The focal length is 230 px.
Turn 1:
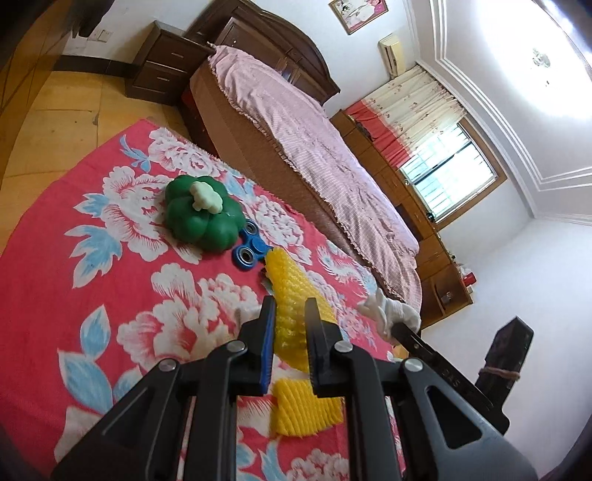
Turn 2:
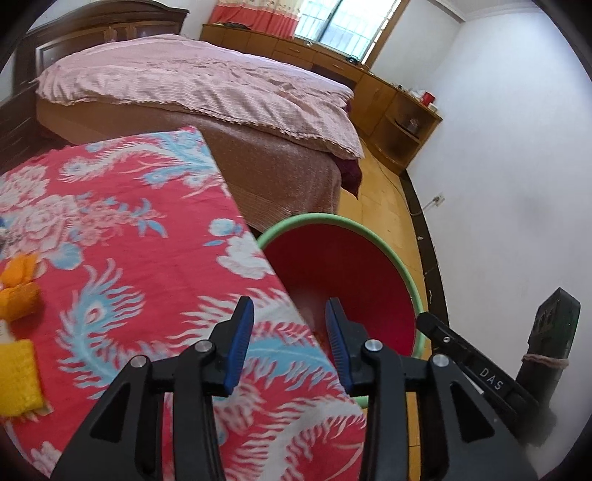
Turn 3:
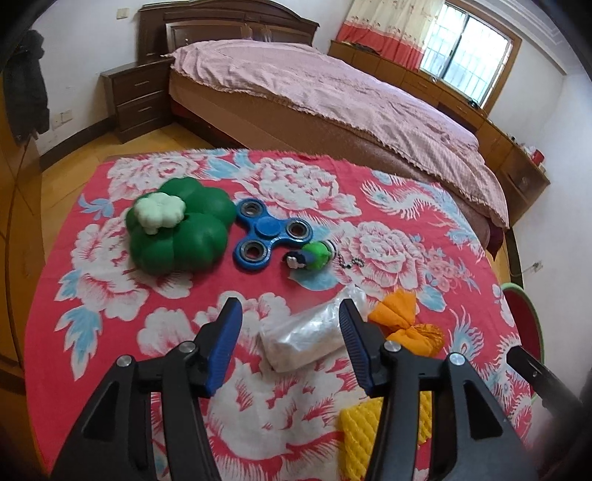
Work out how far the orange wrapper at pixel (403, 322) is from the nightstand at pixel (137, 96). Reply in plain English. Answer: Going straight from the orange wrapper at pixel (403, 322) to the nightstand at pixel (137, 96) covers 1637mm.
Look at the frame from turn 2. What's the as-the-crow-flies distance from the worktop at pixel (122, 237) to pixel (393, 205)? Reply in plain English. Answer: The distance of the worktop at pixel (122, 237) from pixel (393, 205) is about 1812mm.
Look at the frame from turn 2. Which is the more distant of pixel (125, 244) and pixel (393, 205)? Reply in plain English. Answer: For pixel (125, 244) versus pixel (393, 205), the deeper object is pixel (393, 205).
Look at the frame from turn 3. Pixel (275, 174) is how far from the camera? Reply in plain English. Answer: The estimated depth of pixel (275, 174) from the camera is 251mm.
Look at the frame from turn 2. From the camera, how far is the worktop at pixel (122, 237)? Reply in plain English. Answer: The worktop at pixel (122, 237) appears at a camera distance of 161mm.
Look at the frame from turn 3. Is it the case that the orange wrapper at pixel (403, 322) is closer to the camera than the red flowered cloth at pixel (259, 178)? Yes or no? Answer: yes
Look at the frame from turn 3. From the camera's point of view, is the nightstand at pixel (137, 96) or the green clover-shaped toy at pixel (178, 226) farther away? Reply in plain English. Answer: Of the two, the green clover-shaped toy at pixel (178, 226) and the nightstand at pixel (137, 96), the farther is the nightstand.
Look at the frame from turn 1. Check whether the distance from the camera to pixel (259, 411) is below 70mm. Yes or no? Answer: no
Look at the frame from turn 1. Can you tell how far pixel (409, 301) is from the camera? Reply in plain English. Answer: The depth of pixel (409, 301) is 809mm.
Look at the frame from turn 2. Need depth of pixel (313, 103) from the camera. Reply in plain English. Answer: The estimated depth of pixel (313, 103) from the camera is 694mm.
